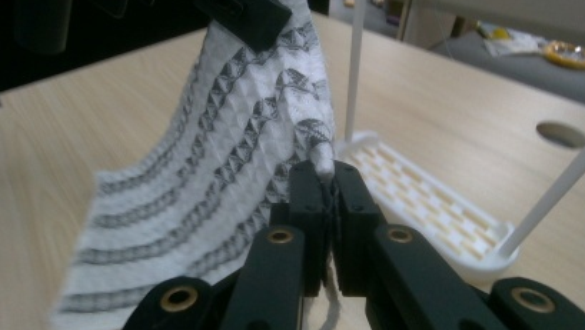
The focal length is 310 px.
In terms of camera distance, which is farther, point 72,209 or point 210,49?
point 72,209

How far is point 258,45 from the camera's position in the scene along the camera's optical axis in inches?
5.31

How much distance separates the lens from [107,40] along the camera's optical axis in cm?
63.7

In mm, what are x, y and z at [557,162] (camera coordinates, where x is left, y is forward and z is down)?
(-260, 304, -3)

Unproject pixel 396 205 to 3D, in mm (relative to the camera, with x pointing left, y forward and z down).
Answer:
(-84, 251, 32)

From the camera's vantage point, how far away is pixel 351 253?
0.077 metres

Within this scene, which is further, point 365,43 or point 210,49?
point 365,43

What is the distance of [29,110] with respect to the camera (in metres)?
0.401

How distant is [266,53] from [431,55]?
0.420m

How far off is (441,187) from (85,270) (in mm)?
298

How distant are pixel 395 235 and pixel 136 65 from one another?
1.692ft

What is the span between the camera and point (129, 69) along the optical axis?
470mm

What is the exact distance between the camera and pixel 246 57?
147mm

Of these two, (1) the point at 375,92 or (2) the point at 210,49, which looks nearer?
(2) the point at 210,49

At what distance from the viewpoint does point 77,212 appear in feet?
0.921

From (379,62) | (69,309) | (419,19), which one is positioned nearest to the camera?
(69,309)

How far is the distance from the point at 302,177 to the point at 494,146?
311 mm

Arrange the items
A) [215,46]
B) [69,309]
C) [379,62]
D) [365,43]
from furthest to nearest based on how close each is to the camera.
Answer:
[365,43], [379,62], [69,309], [215,46]

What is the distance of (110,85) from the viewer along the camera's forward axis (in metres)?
0.440

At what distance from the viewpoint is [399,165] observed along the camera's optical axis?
0.960 ft

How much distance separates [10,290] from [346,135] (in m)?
0.294

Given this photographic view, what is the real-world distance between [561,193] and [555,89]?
186.5 centimetres

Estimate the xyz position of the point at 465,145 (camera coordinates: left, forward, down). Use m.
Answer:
(-0.182, 0.326, -0.021)
